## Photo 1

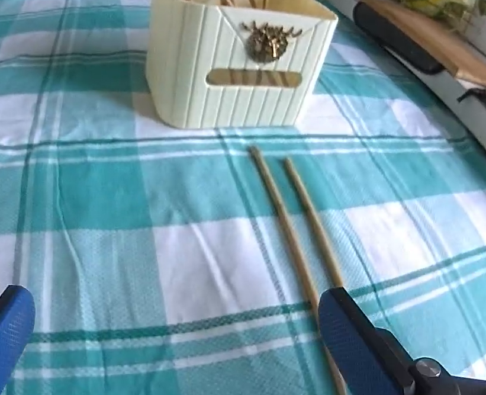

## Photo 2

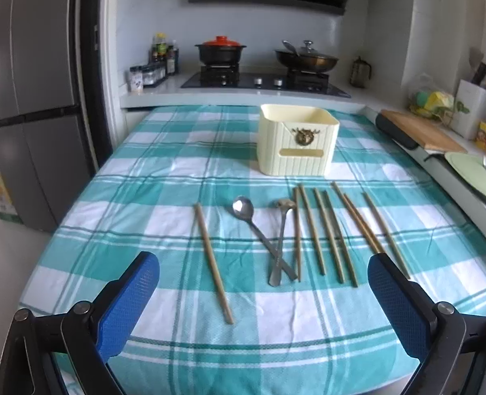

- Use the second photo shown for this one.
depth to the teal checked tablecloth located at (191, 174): 531 mm.
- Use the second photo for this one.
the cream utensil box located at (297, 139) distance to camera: 485 mm.
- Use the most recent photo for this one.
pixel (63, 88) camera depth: 771 mm.
